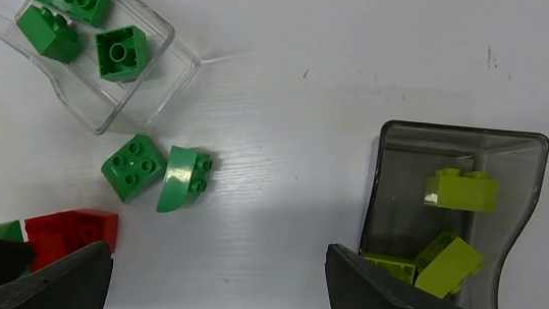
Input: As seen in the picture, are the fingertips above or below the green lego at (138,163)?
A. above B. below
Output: B
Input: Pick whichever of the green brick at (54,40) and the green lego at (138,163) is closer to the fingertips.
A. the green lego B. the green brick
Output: A
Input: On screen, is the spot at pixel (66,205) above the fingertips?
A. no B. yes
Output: B
